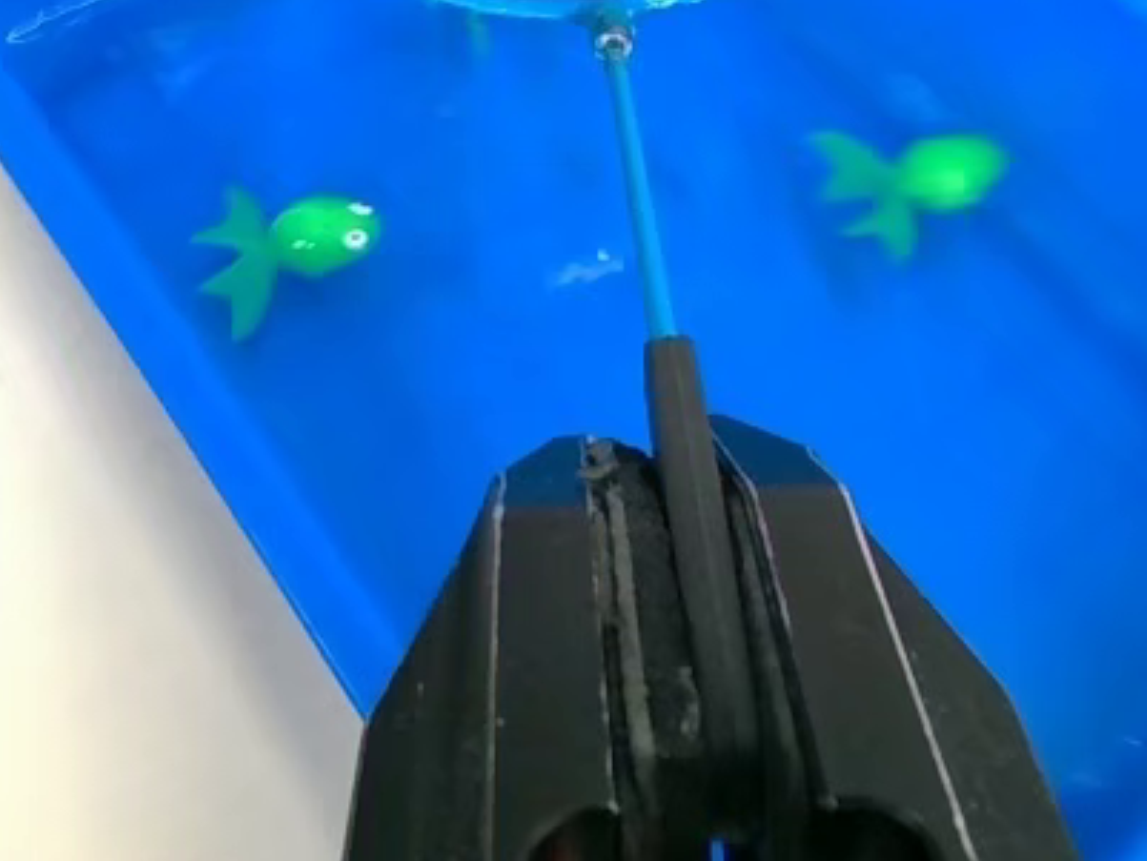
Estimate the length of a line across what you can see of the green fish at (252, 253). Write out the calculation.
Physical span ≈ 3.5 cm
Edges: (201, 290), (334, 195)
Span in pixels = √((334 - 201)² + (290 - 195)²) = 163 px
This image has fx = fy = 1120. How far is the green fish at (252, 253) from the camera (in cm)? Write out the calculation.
Distance from the camera = focal length × physical span / span in pixels = 1120 × 3.5 / 163 = 24.0 cm
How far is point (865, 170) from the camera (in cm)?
24.5
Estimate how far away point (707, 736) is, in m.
0.063
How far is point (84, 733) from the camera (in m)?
0.211
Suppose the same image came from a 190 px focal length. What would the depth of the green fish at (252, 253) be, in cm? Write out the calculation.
Distance from the camera = focal length × physical span / span in pixels = 190 × 3.5 / 163 = 4.1 cm
